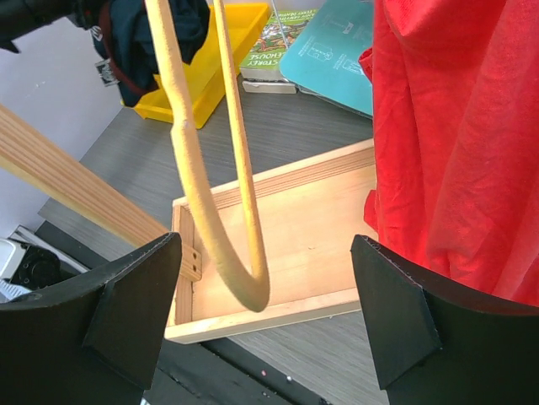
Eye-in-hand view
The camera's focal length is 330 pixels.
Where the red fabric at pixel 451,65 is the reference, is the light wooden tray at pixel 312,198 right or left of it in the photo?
Left.

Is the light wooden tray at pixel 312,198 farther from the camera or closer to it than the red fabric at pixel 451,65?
Farther.

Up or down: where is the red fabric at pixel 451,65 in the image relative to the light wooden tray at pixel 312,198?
Up.

